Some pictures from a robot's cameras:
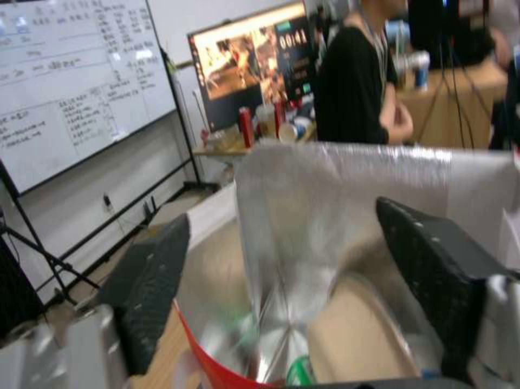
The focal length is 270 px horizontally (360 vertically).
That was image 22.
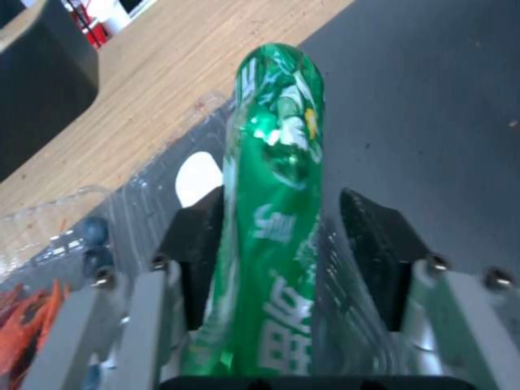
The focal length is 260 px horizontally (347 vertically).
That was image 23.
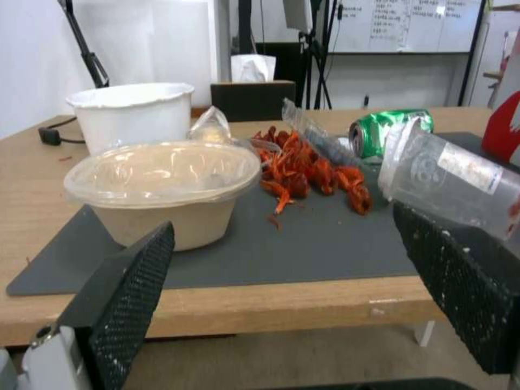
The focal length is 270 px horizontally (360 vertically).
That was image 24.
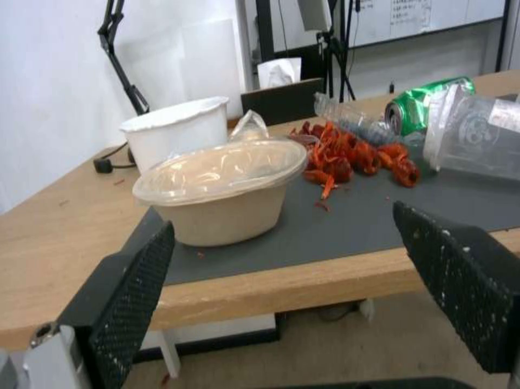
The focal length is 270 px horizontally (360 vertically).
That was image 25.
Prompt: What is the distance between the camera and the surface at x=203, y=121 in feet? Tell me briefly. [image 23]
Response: Somewhere near 0.8 feet.

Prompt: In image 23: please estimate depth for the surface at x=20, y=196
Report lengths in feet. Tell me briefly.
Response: Looks like 1.0 feet.

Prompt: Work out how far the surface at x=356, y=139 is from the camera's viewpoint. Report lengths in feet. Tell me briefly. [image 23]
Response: I'd estimate 0.6 feet.

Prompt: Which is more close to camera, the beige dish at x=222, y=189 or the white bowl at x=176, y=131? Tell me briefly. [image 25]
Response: That's the beige dish.

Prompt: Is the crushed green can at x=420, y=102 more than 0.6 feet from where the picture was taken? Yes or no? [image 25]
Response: yes

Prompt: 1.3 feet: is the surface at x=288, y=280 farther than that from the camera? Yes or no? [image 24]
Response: no

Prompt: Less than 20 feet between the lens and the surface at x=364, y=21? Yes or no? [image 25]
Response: yes

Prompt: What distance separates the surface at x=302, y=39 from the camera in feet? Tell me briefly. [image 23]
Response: 0.8 feet from the camera.

